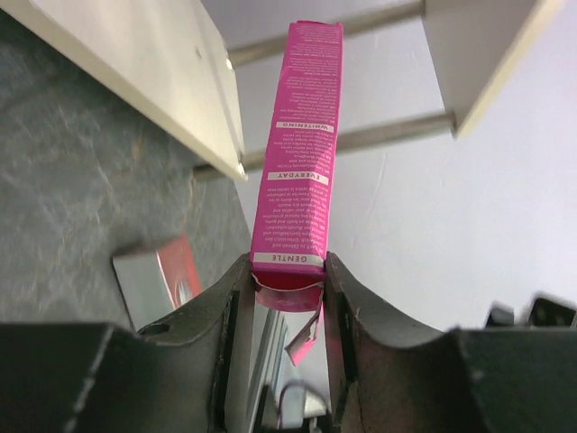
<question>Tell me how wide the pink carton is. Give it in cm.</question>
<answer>2.9 cm</answer>
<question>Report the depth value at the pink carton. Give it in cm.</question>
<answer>13.8 cm</answer>
